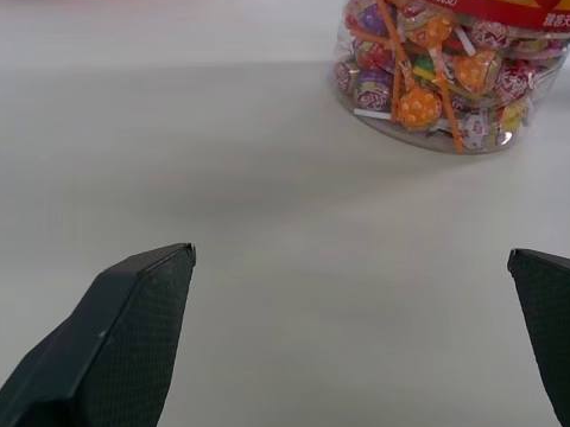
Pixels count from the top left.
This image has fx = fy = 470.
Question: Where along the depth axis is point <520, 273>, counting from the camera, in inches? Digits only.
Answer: 3.8

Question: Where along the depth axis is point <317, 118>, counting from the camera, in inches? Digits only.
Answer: 11.1

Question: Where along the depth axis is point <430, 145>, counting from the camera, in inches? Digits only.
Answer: 10.4

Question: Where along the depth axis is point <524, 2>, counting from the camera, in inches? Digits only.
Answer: 8.1

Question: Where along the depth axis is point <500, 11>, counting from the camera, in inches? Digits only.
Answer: 8.3

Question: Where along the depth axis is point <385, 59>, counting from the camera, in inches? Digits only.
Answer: 10.2

